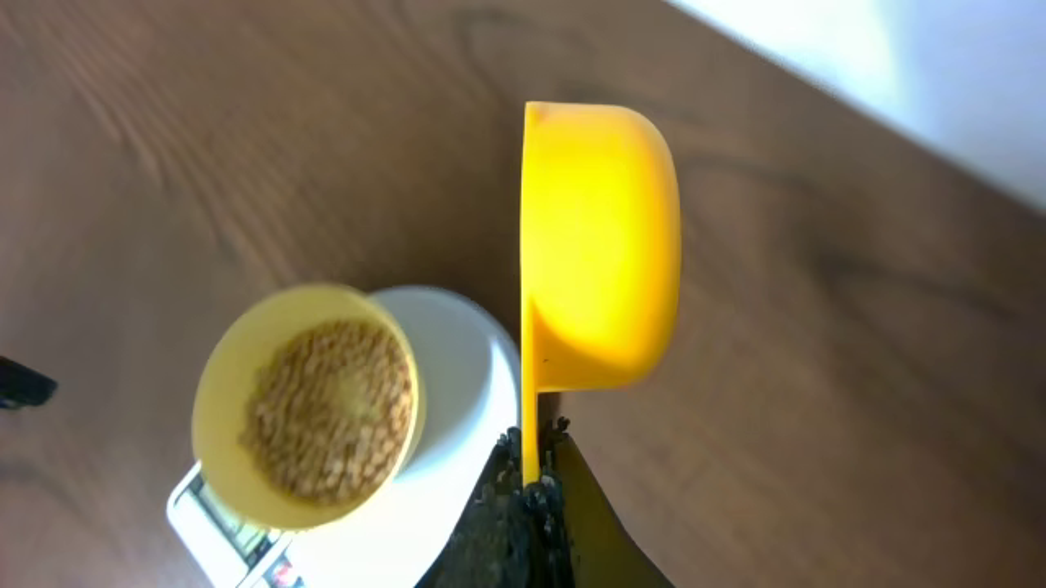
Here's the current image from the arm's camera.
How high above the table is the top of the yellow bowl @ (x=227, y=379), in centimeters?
7.9 cm.
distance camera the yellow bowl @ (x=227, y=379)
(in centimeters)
28.2 cm.
